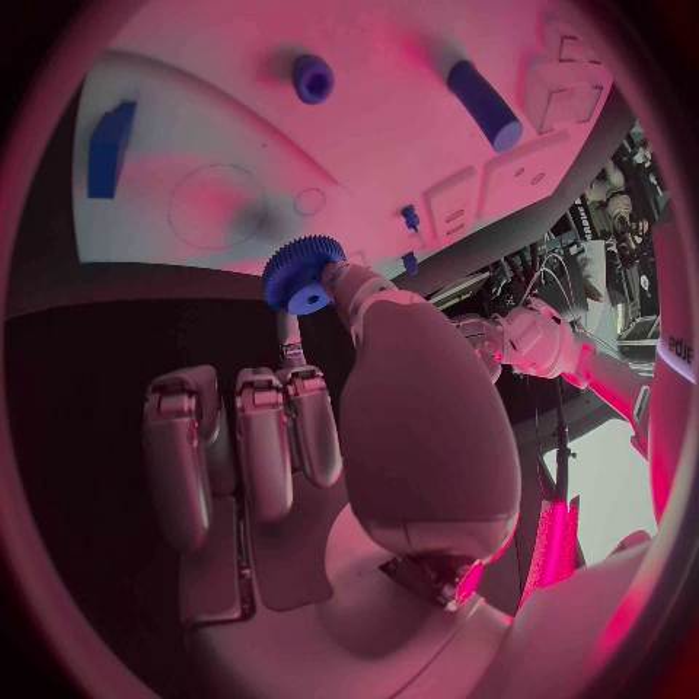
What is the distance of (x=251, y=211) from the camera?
0.112 meters

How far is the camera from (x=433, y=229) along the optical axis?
0.217m

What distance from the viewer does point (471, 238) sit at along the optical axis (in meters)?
0.286

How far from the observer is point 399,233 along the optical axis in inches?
8.29

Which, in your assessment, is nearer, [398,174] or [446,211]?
[398,174]

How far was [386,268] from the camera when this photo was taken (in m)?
0.297

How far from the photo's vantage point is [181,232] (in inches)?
3.73

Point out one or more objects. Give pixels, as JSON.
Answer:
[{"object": "small blue toothed gear wheel", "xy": [303, 271]}]

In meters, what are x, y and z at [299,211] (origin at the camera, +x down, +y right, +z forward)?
(-0.083, -0.034, 0.131)

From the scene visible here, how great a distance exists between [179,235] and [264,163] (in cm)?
7.1

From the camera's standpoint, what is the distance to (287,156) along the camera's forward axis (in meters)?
0.086

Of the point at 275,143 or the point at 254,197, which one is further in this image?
the point at 254,197

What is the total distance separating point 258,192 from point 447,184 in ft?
0.519

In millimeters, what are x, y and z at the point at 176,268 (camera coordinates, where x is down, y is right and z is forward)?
(-54, -139, 123)

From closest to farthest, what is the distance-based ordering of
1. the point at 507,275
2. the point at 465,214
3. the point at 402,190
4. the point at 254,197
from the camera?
the point at 254,197 → the point at 402,190 → the point at 465,214 → the point at 507,275

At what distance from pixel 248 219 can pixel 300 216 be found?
0.131 feet

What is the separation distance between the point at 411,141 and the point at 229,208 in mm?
121

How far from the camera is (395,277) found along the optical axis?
359mm
